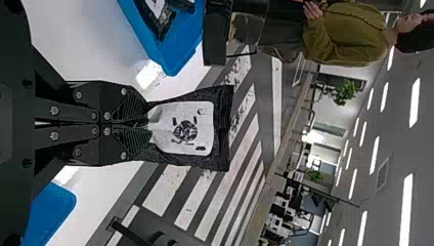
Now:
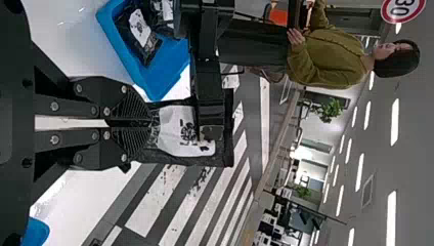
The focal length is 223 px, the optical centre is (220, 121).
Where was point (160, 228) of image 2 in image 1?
[175, 208]
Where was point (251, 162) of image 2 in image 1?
[263, 145]
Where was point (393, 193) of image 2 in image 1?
[410, 176]
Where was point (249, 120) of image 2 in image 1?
[261, 104]
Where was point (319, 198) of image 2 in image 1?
[332, 181]
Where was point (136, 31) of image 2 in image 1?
[150, 1]
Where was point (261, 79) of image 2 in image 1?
[274, 60]
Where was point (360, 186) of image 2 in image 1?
[375, 169]
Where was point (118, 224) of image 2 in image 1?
[135, 204]
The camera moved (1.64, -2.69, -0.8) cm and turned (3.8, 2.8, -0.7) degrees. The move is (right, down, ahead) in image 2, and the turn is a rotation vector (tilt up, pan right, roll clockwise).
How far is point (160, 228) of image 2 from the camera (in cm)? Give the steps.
Match in image 1: (175, 208)
Lens distortion: small
Corrected for the turn = (175, 208) rotated by (-3.8, -2.8, 0.7) degrees = (161, 226)
Disparity in y = 226 − 228 = -2 px, too small to triangulate
Estimated depth ≈ 230.2 cm
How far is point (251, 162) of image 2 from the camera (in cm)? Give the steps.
Match in image 1: (263, 145)
Lens distortion: small
Corrected for the turn = (263, 145) rotated by (-3.8, -2.8, 0.7) degrees = (252, 160)
Disparity in y = 160 − 162 = -2 px, too small to triangulate
Estimated depth ≈ 508.4 cm
